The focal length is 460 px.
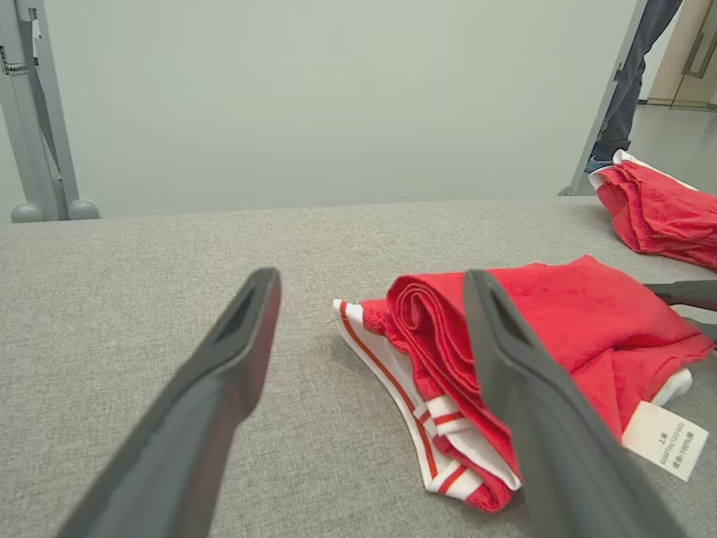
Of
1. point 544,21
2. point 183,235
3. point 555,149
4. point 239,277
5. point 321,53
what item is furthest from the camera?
point 555,149

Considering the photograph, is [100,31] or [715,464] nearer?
[715,464]

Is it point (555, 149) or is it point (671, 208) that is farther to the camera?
point (555, 149)

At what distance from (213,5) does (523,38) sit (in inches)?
19.89

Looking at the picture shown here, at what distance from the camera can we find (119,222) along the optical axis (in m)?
0.374

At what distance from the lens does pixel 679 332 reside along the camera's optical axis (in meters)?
0.257

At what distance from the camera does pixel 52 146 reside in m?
0.592

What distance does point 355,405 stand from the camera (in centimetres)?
23.1

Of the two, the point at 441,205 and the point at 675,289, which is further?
the point at 441,205

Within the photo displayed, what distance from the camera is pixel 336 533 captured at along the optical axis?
0.182 meters

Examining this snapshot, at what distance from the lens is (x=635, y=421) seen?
0.688ft

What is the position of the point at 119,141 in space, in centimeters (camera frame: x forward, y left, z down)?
(62.1, 32.8, -17.7)

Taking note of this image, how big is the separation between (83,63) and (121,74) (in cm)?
4.5

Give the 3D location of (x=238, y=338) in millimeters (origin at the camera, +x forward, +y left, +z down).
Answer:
(79, 20, 12)

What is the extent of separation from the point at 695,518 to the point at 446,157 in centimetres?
69.6

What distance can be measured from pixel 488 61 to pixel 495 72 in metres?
0.026

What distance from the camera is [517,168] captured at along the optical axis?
898 mm

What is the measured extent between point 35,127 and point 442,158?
62.5cm

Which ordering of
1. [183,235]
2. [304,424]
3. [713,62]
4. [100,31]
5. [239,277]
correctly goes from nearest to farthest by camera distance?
[304,424], [239,277], [183,235], [100,31], [713,62]

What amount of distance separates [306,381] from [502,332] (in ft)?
0.566

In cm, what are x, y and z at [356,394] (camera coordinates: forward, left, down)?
(23.7, 0.0, 6.5)

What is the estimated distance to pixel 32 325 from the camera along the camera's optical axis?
25.3 cm

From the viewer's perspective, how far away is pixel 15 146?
0.560 metres
